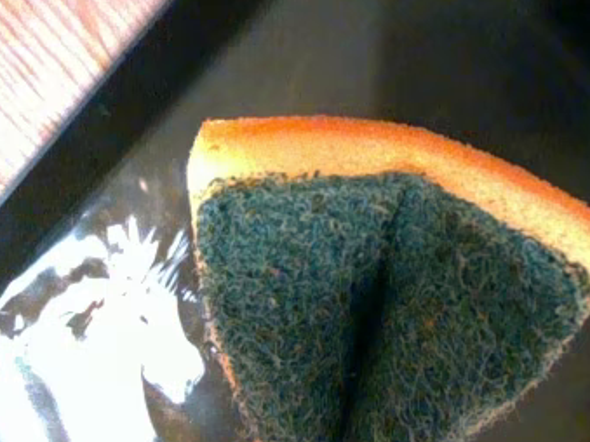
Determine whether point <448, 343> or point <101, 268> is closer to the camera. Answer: In the comparison between point <448, 343> and point <101, 268>, the closer to the camera is point <448, 343>.
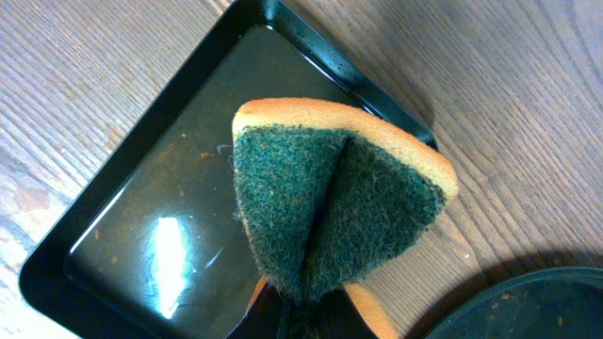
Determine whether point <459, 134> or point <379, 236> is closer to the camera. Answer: In the comparison between point <459, 134> and point <379, 236>, the closer to the camera is point <379, 236>.
